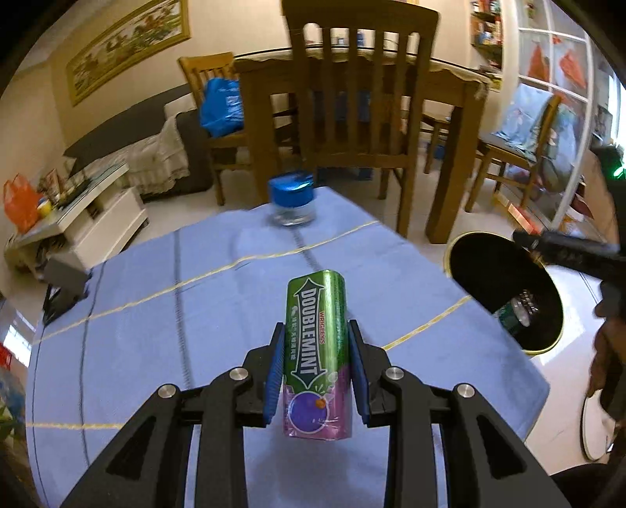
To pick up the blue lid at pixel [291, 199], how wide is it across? 2.4 inches.
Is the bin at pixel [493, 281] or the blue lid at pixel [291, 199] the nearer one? The blue lid.
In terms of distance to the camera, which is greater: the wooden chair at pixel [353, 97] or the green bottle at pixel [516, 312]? The wooden chair.
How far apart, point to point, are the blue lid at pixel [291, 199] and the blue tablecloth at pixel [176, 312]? 7.9 inches.
